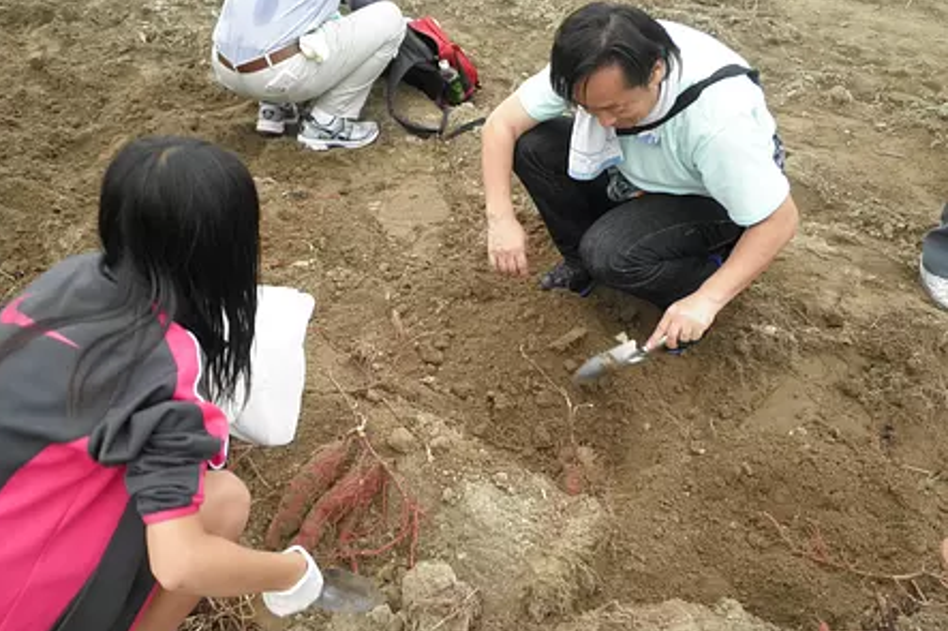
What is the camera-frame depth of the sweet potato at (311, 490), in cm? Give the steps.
Edges: (349, 437), (264, 543)
True size parallel to the image plane: about 32.9 cm
Apparent size = sqrt((349 - 264)^2 + (543 - 437)^2) = 136 px
Focal length: about 890 px
Depth = focal length * true size / apparent size = 890 * 32.9 / 136 = 215.3 cm
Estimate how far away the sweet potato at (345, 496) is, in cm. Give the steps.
Edges: (296, 543), (383, 463)
True size parallel to the image plane: about 28.2 cm
Apparent size = sqrt((383 - 296)^2 + (543 - 463)^2) = 118 px
Depth = focal length * true size / apparent size = 890 * 28.2 / 118 = 212.7 cm
